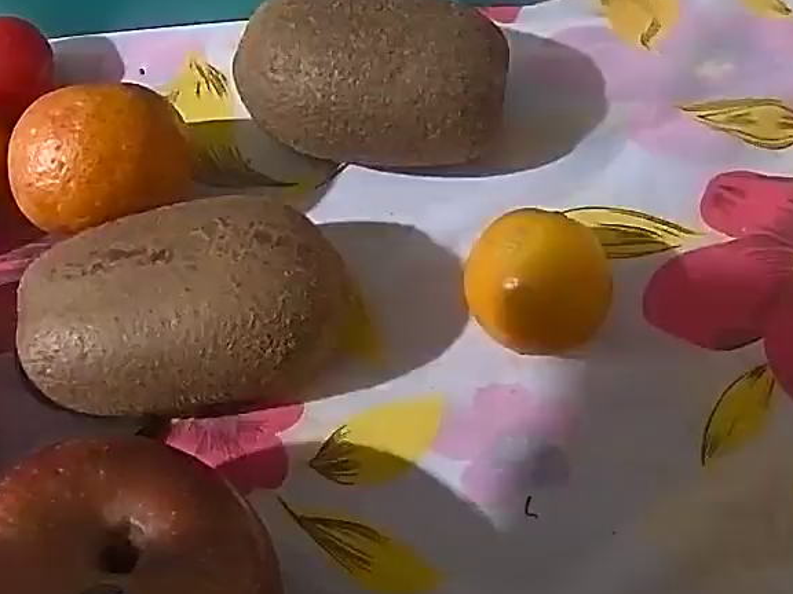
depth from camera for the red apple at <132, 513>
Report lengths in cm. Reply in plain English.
I'd estimate 17.1 cm.
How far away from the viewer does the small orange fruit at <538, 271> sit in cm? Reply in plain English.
I'd estimate 21.6 cm.
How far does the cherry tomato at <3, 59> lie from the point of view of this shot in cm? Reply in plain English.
I'd say 24.1 cm.
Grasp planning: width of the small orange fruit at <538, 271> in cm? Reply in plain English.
3.2 cm or so.
